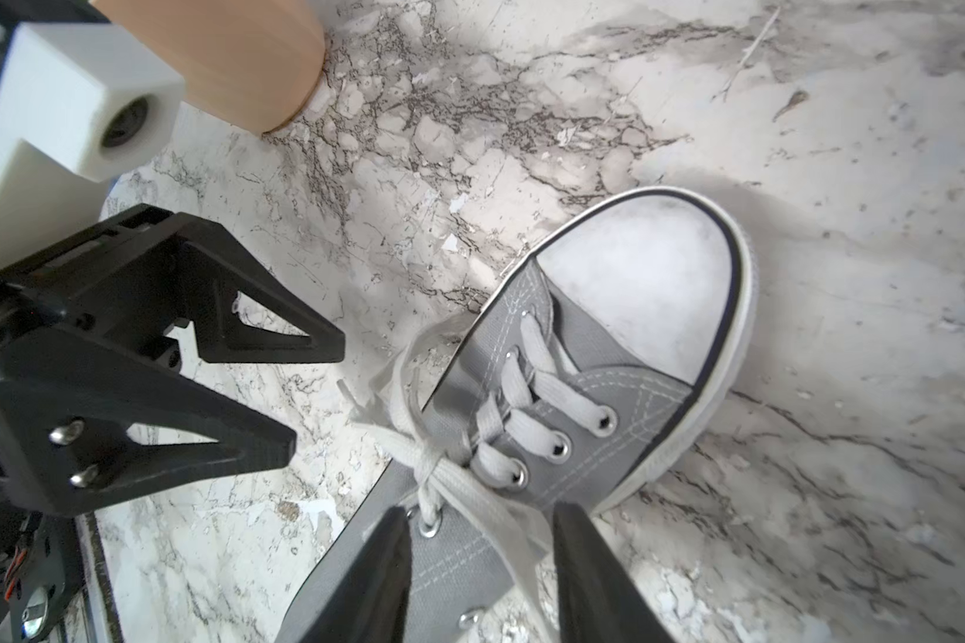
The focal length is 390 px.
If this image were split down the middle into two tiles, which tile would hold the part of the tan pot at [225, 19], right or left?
left
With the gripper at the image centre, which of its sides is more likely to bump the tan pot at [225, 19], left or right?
left
